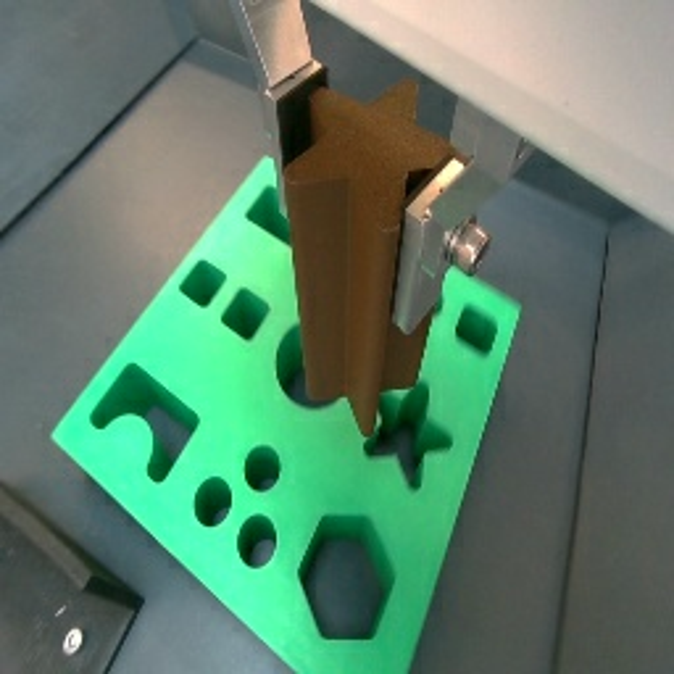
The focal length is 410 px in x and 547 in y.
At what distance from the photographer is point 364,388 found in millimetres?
165

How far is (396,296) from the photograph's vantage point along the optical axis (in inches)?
5.19

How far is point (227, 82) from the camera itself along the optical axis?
0.485 meters

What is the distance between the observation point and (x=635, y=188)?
0.060 meters

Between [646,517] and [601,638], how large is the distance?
2.48 inches

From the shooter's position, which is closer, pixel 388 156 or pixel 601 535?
pixel 388 156

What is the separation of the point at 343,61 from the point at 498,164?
408mm

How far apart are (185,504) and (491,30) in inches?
9.10

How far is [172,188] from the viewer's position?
412mm

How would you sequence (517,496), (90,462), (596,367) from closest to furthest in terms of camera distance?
(90,462) < (517,496) < (596,367)

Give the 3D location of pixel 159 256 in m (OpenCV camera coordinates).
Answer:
(-0.156, -0.055, 0.376)

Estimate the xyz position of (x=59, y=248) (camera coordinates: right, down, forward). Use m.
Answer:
(-0.249, -0.061, 0.375)

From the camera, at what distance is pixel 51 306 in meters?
0.350

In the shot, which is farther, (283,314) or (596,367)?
(596,367)

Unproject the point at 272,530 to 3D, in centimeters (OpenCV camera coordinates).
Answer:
(-3.5, 8.9, 24.9)

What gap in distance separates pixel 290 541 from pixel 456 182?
0.598ft

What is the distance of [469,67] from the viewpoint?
0.072 meters

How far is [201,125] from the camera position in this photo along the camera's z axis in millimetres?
453

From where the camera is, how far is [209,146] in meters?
0.440

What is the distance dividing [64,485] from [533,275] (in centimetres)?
41.0

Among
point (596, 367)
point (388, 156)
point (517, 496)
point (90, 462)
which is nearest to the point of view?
point (388, 156)

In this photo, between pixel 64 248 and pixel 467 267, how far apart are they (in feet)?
1.283

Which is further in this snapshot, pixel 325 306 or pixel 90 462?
pixel 90 462
